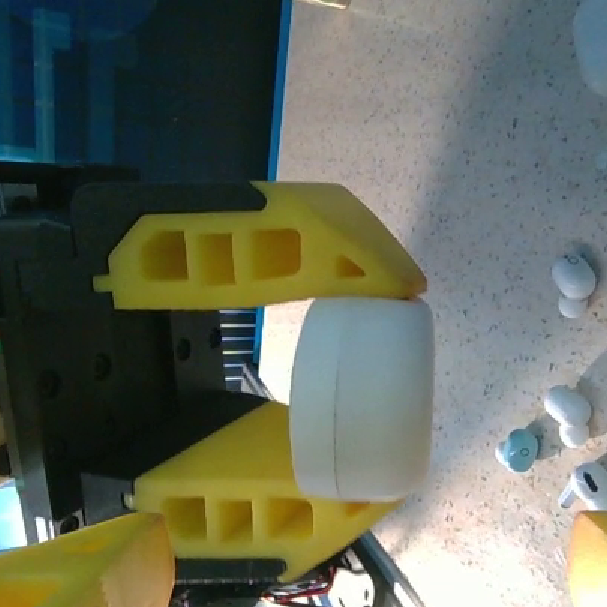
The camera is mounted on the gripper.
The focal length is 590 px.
the white case length estimate = 0.04 m
the white case range from camera = 0.10 m
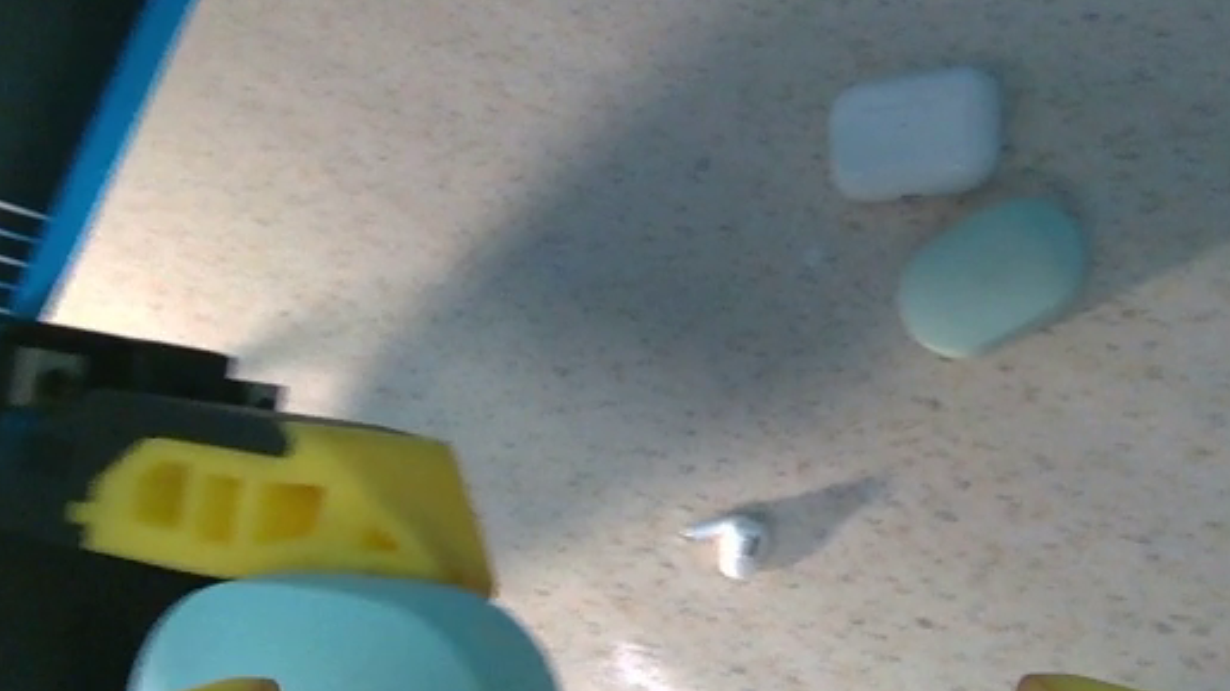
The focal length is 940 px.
the teal oval case at (990,275) length estimate = 0.06 m
the white case at (914,134) range from camera = 0.32 m
